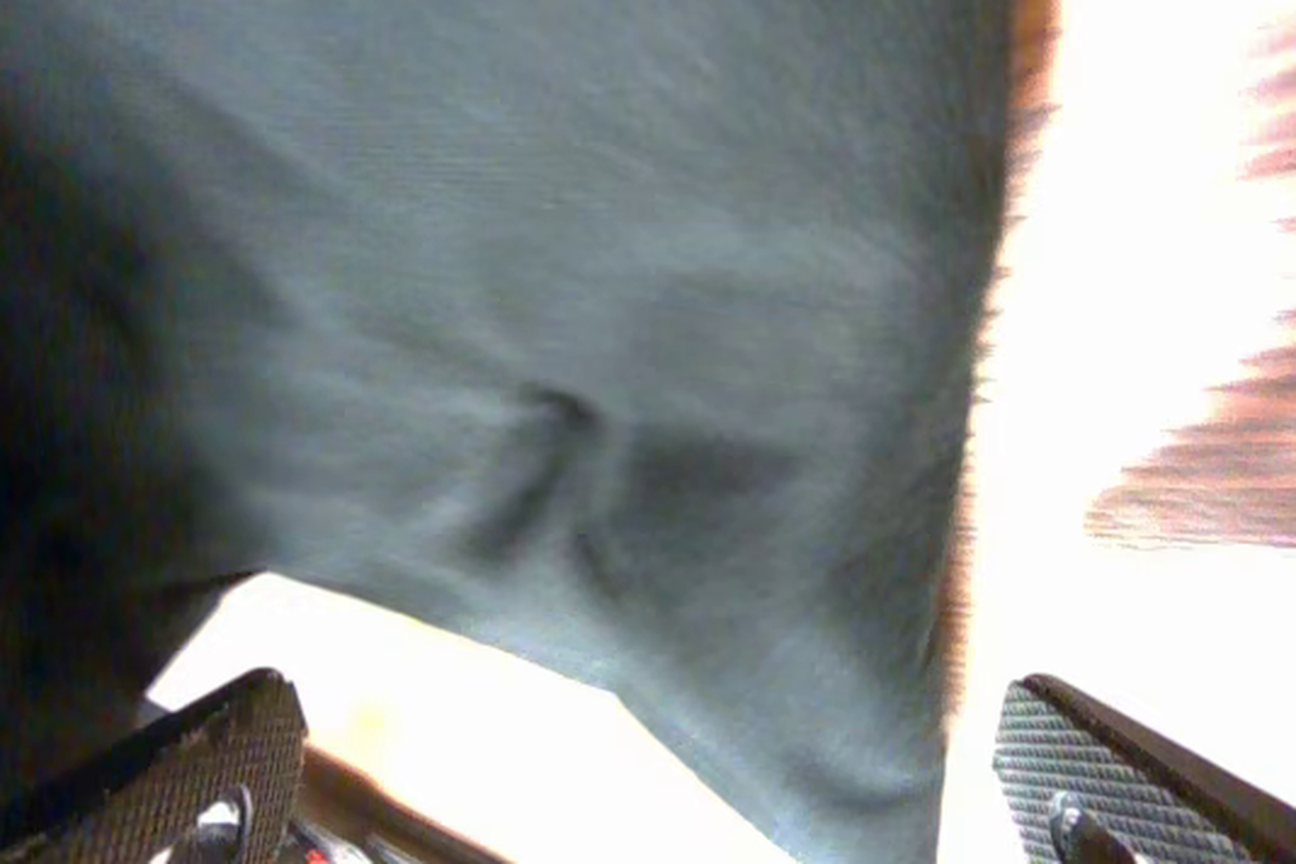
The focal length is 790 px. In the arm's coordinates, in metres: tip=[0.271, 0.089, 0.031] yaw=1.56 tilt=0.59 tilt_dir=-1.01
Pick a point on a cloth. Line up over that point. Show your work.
Cloth: at (430, 302)
Going straight down, the gripper lands at: (778, 495)
Gap right in the picture ≈ -0.067 m
Gap up in the picture ≈ 0.012 m
Picture right, in the arm's axes = (cos(yaw), sin(yaw)) = (cos(1.56), sin(1.56)) = (0.011, 1.000)
Picture up, in the arm's axes = (-sin(yaw), cos(yaw)) = (-1.000, 0.011)
Move = gap right · picture right + gap up · picture up = -0.067 · (0.011, 1.000) + 0.012 · (-1.000, 0.011) = (-0.013, -0.067) m
Target = tip + move = (0.271, 0.089) + (-0.013, -0.067) = (0.258, 0.022) m
Length of the move = √((-0.013)² + (-0.067)²) = 0.068 m
Lined up to begin with (within 0.02 m)? 0.068 ≥ 0.02, so no
